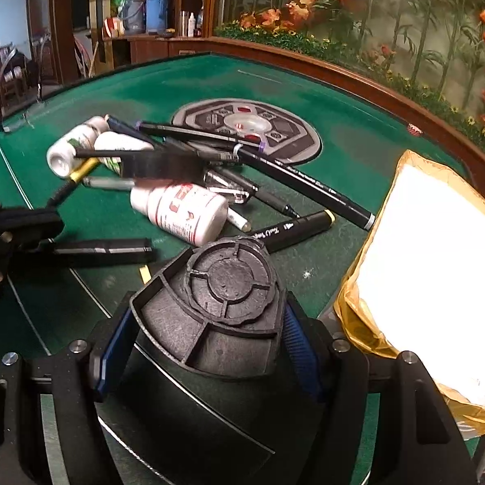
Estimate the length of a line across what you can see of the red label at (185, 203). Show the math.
Actual size ≈ 3.3 cm
Opposite edges: (171, 232), (194, 185)
Size in pixels = √((194 − 171)² + (232 − 185)²) = 52 px
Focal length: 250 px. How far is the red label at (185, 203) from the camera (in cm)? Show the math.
Distance = focal length × actual size / size in pixels = 250 × 3.3 / 52 = 15.9 cm
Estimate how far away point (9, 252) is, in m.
0.105
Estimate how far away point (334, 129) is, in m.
0.329
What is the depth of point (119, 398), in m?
0.102
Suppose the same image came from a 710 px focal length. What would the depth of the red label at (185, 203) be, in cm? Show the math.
Distance = focal length × actual size / size in pixels = 710 × 3.3 / 52 = 45.1 cm
